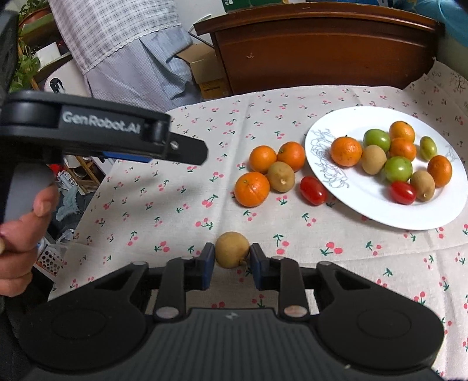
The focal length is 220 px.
Which half of the photo should I crop off to keep the red tomato at pixel (314, 192), left or right?
left
If this photo were rotated 180 degrees, would the orange at pixel (252, 185) end up to the left or right of the green fruit at pixel (374, 137)?
right
Someone faces the lens and wants the orange at pixel (252, 185). Starting from the green fruit at pixel (374, 137), which way should they reach, their left or right?
right
Should the operator aim the camera further left or right to push the red tomato at pixel (314, 192) out of the frame sooner?
left
Which side edge, left or right, could the white plate at pixel (363, 192) reach with the shorter sideways trip?
right
